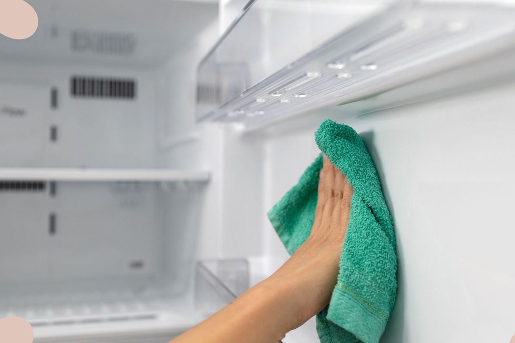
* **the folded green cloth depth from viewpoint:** 77.9 centimetres.
